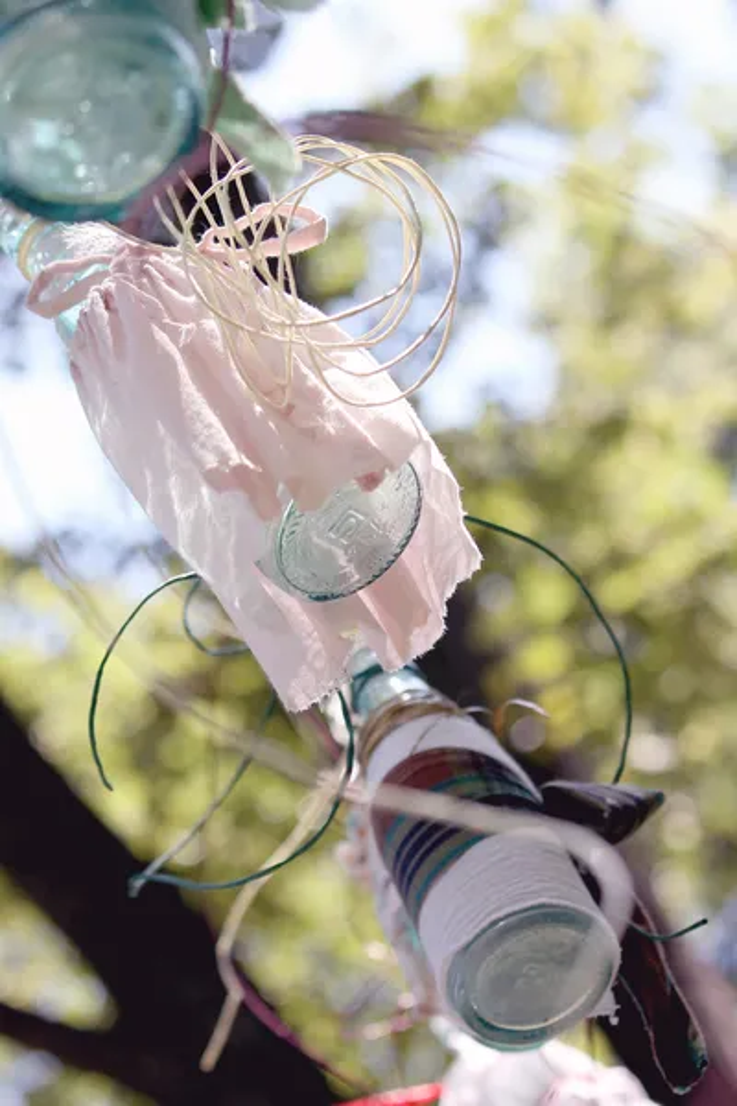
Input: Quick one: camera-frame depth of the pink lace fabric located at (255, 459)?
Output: Roughly 0.558 meters.
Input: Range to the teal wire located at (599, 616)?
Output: Roughly 0.678 meters.
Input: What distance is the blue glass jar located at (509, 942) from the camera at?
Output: Roughly 0.608 meters.
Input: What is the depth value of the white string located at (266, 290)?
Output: Roughly 0.597 meters.
